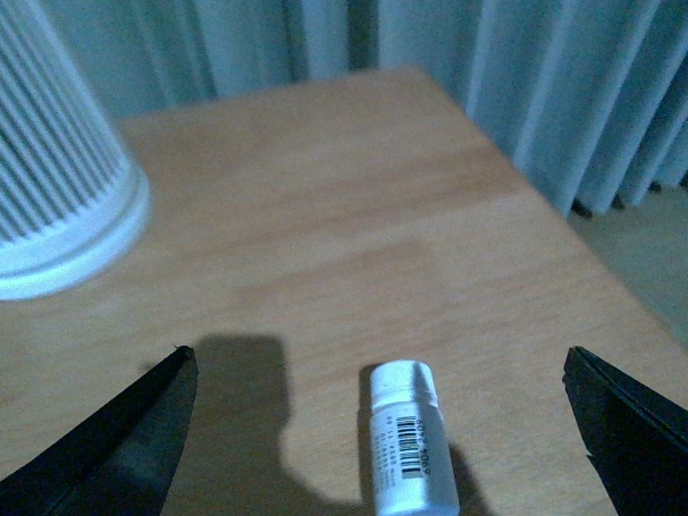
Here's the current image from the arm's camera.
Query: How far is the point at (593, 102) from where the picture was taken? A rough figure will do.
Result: 74 cm
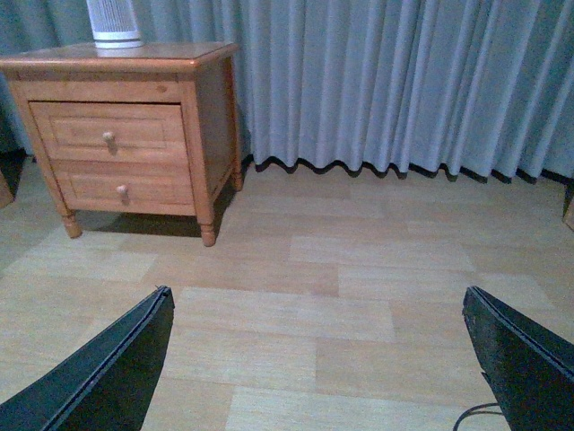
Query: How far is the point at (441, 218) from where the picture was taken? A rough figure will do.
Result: 117 cm
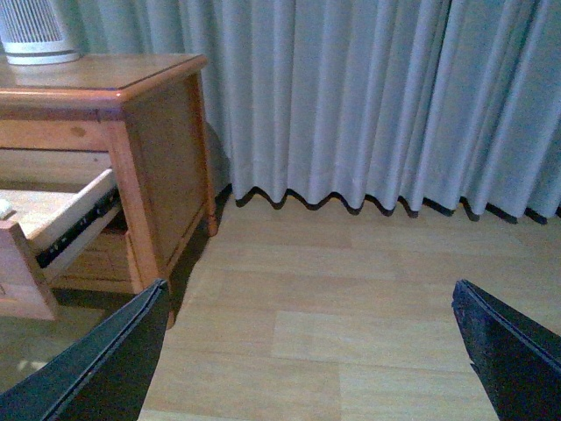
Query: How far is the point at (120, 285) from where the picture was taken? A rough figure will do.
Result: 67 cm
